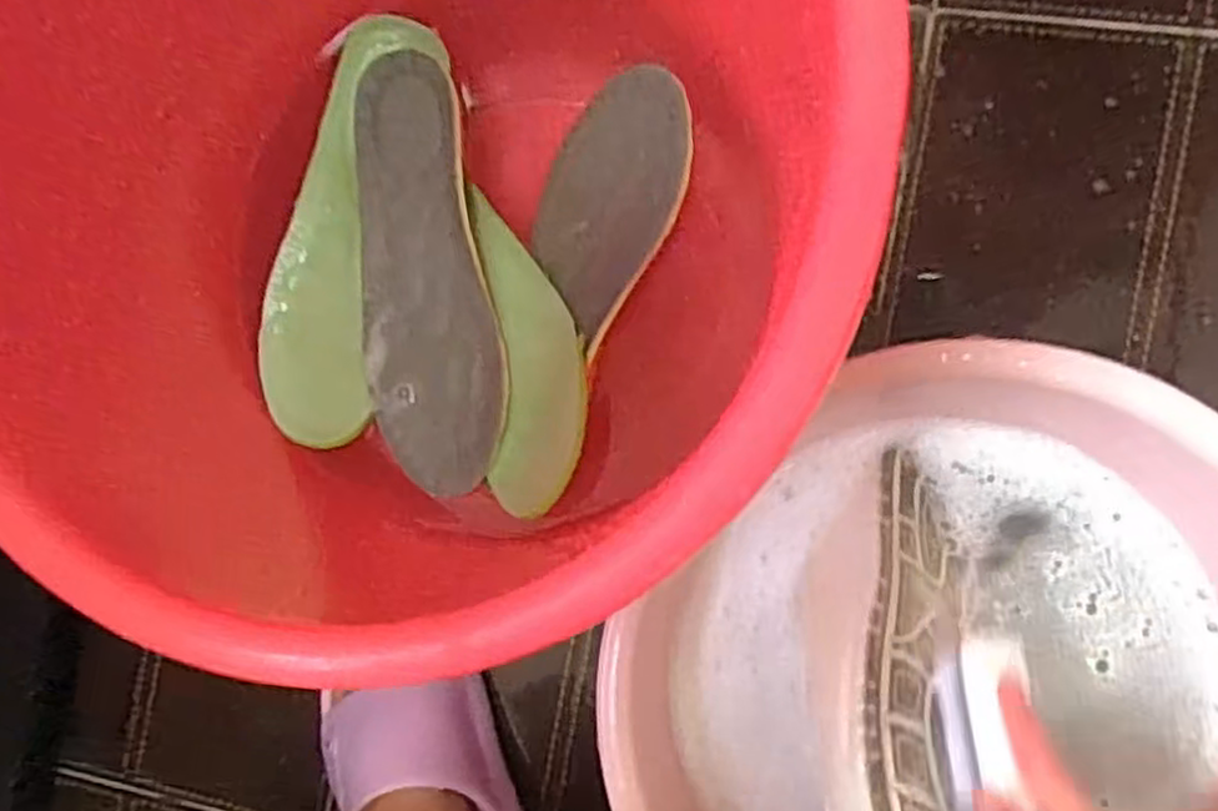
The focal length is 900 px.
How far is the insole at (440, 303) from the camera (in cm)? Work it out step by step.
Opposite edges: (400, 50), (451, 501)
Real size ≈ 23.6 cm
Size in pixels = √((451 − 400)² + (501 − 50)²) = 454 px
Depth = focal length × real size ÷ size in pixels = 900 × 23.6 ÷ 454 = 46.8 cm
